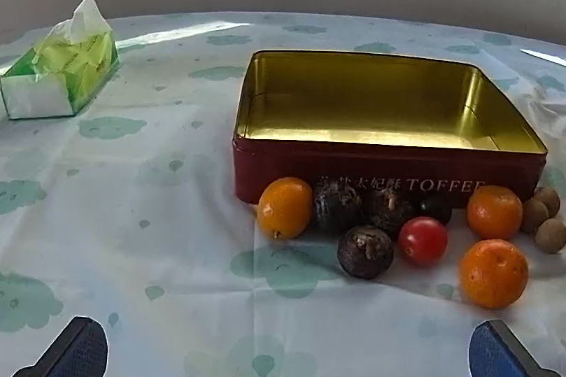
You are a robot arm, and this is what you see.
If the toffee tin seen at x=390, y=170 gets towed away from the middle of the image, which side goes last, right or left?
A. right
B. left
B
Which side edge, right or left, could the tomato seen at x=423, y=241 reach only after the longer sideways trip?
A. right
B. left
B
